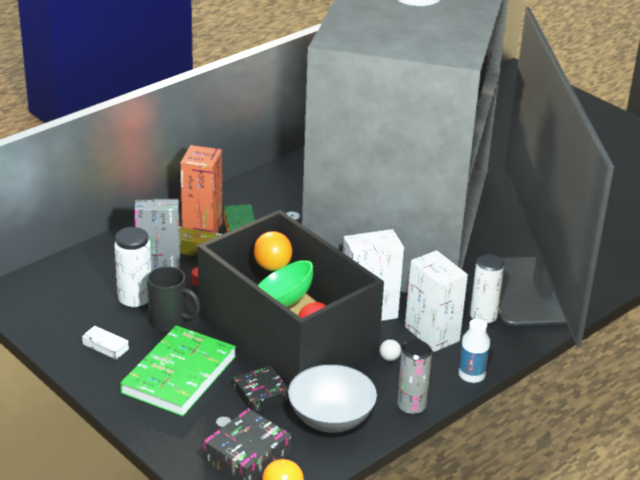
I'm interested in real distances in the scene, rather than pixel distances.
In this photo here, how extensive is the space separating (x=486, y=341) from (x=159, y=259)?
688 mm

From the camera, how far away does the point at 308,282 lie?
2498 millimetres

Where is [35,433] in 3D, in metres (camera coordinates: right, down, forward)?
(-0.629, 0.428, 3.006)

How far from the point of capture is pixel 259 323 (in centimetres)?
247.5

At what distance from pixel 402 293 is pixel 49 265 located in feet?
2.362

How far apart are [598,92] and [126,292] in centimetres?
302.4

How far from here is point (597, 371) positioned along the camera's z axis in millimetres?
3828

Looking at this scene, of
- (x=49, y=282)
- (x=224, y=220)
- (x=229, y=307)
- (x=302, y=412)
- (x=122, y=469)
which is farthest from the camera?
(x=122, y=469)

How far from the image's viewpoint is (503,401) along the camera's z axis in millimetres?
3708

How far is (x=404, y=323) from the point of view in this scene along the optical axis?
2.651 meters

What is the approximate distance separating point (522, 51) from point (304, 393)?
85.6 centimetres

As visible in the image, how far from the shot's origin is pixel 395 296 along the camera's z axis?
2.631 metres

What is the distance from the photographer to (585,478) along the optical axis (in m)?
3.473

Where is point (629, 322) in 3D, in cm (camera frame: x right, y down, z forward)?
(91.6, 24.4, 402.0)

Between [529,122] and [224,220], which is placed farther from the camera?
[224,220]

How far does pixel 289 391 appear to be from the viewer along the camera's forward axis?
2385mm

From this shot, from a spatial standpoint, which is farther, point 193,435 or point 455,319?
point 455,319
